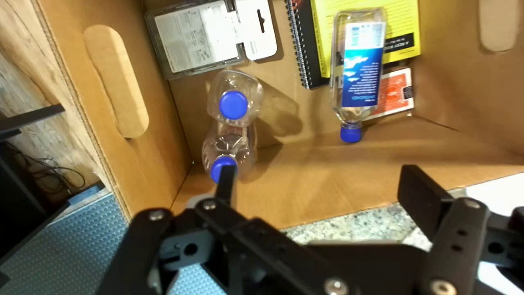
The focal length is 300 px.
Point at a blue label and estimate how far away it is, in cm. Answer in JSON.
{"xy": [364, 33], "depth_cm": 36.7}
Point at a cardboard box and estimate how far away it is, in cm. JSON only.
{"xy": [322, 178], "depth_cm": 35.6}
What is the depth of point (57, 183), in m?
1.411
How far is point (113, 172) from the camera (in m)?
0.254
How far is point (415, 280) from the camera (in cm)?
7.8
